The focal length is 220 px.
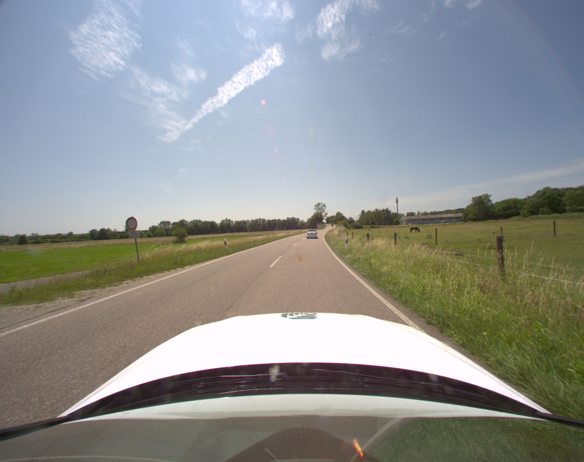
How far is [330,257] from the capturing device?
1209 centimetres

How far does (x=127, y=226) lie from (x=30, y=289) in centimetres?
396

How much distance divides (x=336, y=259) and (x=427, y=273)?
5288 millimetres

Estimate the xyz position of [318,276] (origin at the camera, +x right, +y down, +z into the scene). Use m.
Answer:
(0.76, 1.52, 7.29)

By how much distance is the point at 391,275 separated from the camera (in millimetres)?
5727

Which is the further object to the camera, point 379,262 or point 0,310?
point 379,262

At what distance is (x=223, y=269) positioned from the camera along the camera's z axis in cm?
883

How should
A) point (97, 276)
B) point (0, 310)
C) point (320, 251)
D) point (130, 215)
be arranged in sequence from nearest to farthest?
1. point (0, 310)
2. point (97, 276)
3. point (130, 215)
4. point (320, 251)

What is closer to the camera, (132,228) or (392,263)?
(392,263)

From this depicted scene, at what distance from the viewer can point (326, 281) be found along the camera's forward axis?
655 centimetres

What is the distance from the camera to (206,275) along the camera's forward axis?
7.65 metres

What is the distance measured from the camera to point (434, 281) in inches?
199

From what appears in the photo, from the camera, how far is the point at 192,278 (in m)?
7.14

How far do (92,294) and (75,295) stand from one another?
0.39 metres

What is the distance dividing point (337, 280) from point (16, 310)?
7.49 metres

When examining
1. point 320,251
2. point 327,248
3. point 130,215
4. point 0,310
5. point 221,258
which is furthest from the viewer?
point 327,248

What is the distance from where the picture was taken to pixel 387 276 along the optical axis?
5844 millimetres

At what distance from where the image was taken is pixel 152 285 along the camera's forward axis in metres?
6.19

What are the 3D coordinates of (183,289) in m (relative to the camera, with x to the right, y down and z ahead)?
(-2.98, 1.56, 5.78)

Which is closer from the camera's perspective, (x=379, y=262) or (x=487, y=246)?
(x=379, y=262)

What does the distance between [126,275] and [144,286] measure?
2.47m

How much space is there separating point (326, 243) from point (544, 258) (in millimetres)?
14752

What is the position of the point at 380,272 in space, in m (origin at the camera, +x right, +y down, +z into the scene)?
(2.46, 1.24, 6.35)
